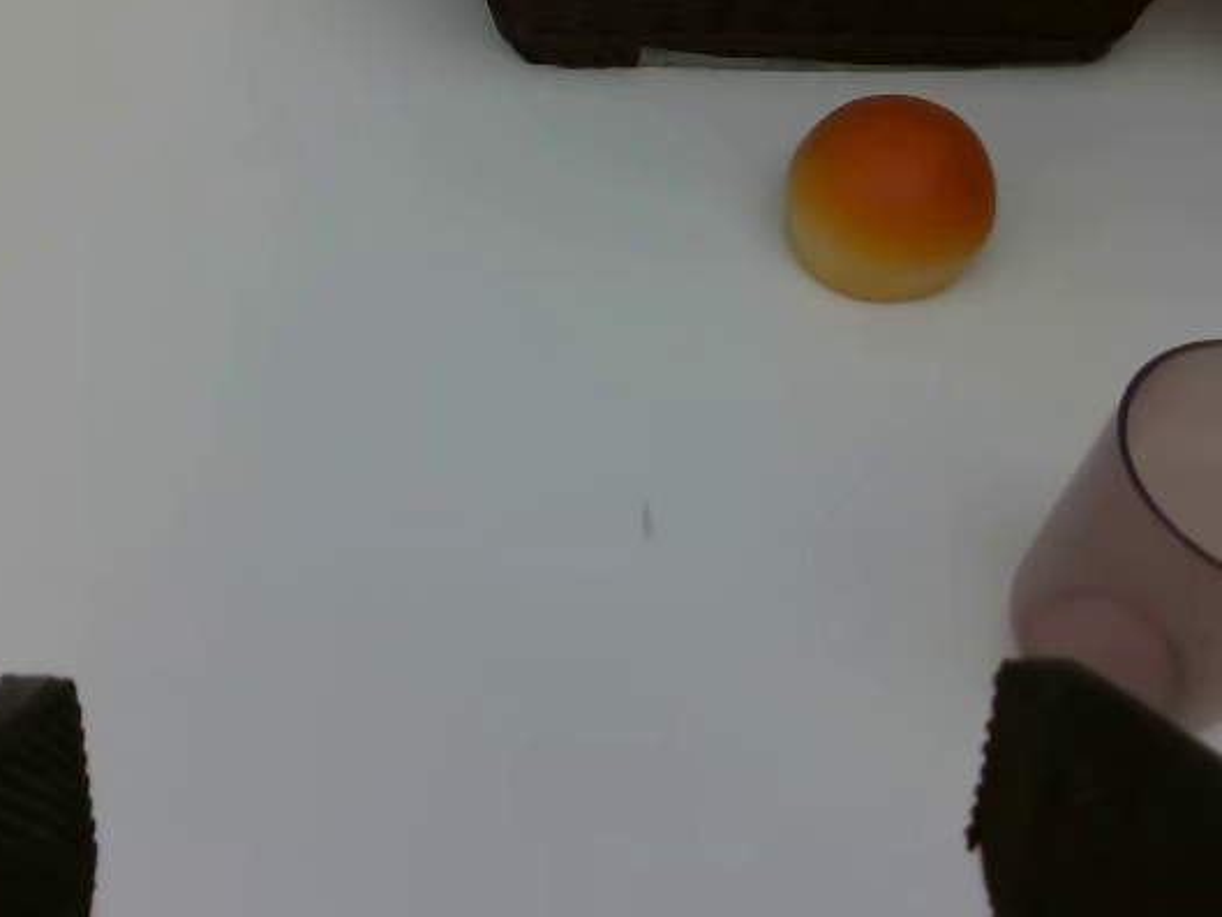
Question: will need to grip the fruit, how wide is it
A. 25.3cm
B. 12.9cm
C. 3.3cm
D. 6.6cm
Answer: D.

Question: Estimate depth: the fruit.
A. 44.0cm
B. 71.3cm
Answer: A.

